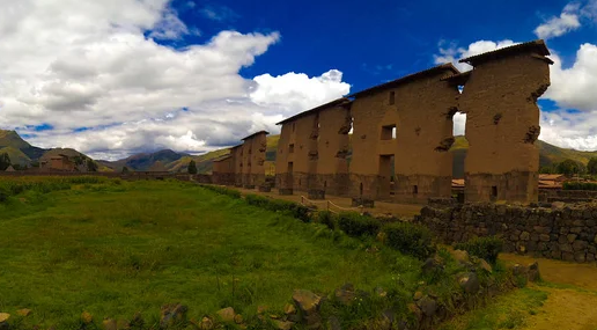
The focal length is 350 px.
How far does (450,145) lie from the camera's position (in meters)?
23.2

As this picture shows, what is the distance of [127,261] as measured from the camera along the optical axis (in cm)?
930

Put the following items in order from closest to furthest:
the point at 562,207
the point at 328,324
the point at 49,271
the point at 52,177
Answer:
the point at 328,324 < the point at 49,271 < the point at 562,207 < the point at 52,177

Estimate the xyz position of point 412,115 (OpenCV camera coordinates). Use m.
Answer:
(8.27, -3.63, 25.28)

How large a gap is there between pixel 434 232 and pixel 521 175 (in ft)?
23.7

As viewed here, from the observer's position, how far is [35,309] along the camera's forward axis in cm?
597

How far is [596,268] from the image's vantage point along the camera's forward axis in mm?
10762

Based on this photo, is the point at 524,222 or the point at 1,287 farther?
the point at 524,222

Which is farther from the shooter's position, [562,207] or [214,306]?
[562,207]

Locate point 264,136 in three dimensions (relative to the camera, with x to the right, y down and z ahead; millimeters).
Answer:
(-5262, -4447, 52721)

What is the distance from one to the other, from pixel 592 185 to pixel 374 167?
3056cm

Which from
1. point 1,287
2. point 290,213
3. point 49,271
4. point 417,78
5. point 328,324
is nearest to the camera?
point 328,324

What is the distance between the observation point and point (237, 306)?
618 cm

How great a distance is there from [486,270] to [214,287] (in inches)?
251

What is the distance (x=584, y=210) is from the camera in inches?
449

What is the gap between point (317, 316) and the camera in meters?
5.68

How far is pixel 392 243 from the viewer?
10.5m

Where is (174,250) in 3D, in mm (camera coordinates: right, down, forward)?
(-3810, 2616, 10535)

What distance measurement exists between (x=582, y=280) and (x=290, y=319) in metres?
8.73

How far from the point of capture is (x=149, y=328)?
17.6 feet

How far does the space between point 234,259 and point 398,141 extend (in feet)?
63.5

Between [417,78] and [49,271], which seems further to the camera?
[417,78]

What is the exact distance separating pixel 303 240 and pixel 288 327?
7.67 m
